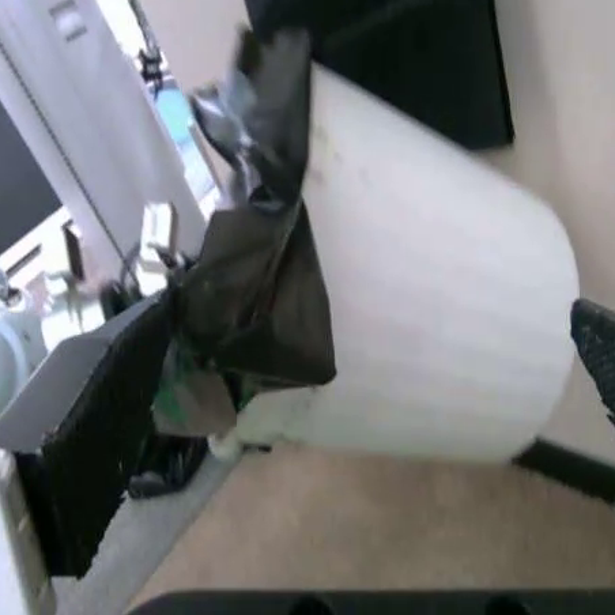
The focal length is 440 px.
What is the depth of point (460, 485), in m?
0.696
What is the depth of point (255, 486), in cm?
92.5
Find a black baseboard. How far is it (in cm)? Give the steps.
Position in the image: (588, 475)
Edge pixels: (592, 495), (606, 464)
Size in the image = √((606 - 592)² + (495 - 464)²) = 34 px
True size ≈ 4.4 cm
Depth = focal length · true size / size in the image = 440 · 4.4 / 34 = 56.9 cm
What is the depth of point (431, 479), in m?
0.728
